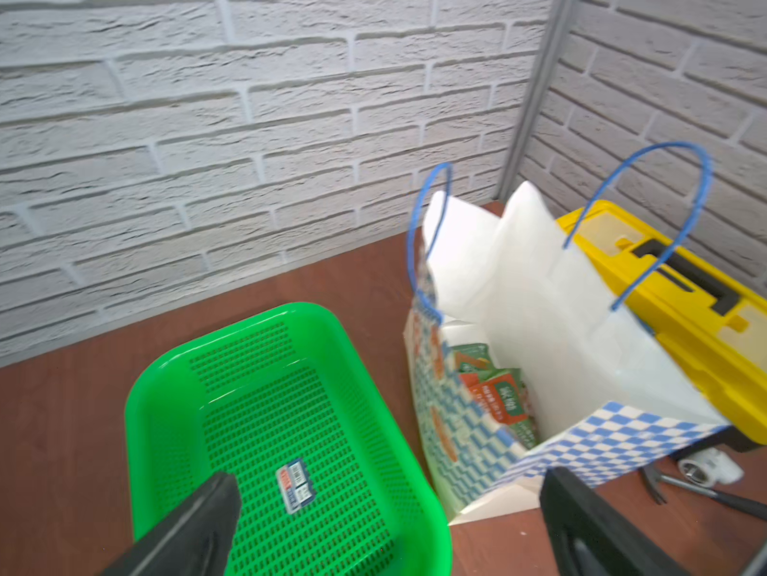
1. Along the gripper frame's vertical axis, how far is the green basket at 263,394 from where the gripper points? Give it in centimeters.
It's 25.1 centimeters down in the gripper's frame.
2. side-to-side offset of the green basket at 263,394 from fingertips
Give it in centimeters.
Best guess: 19.2 centimeters to the left.
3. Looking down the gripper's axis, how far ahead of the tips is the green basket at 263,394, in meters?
Looks like 0.300 meters.
